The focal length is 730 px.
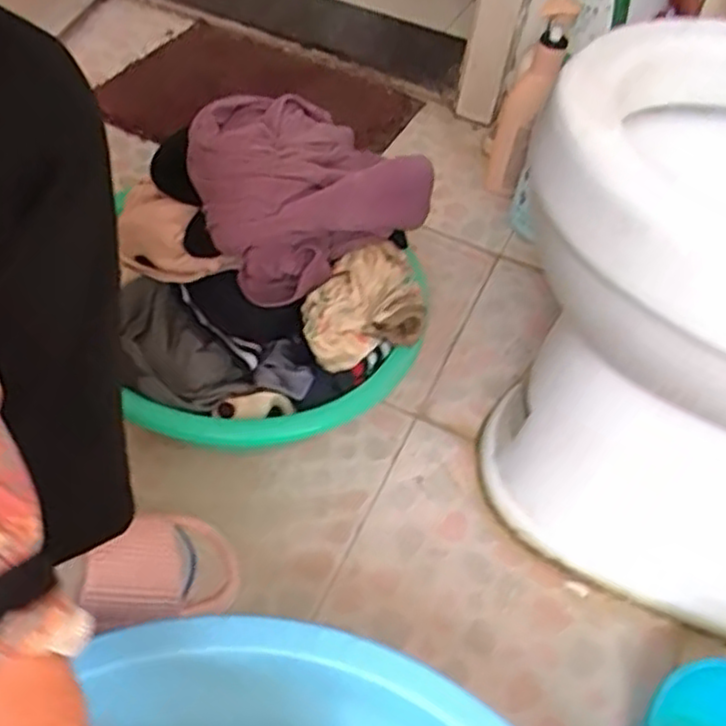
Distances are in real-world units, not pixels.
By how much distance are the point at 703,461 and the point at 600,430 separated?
8.5 centimetres

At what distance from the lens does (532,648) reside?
2.072 ft

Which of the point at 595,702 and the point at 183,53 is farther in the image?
the point at 183,53

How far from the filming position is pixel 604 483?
657 mm

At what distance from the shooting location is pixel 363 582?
0.661 meters

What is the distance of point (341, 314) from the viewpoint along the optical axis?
2.138 ft

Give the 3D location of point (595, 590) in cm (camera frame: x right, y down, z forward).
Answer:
(21.6, 21.1, 67.8)

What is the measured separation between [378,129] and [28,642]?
39.52 inches

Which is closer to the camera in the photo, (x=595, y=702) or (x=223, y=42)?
(x=595, y=702)

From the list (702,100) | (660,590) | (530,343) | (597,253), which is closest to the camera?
(597,253)

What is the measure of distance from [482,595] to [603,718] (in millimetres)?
135

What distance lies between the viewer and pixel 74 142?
1.213 feet

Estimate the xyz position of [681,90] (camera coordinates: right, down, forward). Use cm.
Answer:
(25.3, -21.7, 58.1)

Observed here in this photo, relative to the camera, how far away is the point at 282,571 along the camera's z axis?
66.5cm

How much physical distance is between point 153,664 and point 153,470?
0.893 feet

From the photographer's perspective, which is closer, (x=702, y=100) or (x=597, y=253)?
(x=597, y=253)

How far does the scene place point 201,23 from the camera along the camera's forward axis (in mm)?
1261

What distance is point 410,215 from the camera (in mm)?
662

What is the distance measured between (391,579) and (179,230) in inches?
14.44

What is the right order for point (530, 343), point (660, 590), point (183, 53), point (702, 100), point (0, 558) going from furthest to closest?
1. point (183, 53)
2. point (530, 343)
3. point (660, 590)
4. point (702, 100)
5. point (0, 558)

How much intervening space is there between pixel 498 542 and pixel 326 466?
0.601 feet

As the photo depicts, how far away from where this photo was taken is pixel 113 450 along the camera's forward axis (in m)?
0.537

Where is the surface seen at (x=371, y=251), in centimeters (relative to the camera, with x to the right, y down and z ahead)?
(0.8, -10.0, 65.6)
